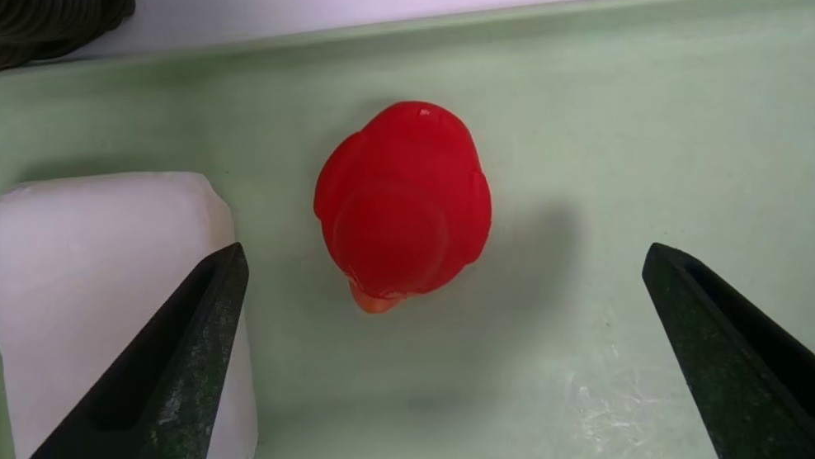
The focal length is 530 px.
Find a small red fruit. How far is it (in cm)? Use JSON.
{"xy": [402, 201], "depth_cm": 12.1}
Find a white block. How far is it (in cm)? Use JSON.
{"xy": [93, 296], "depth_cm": 13.3}
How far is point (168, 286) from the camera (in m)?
0.133
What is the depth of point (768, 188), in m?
0.154
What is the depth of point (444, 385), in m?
0.162
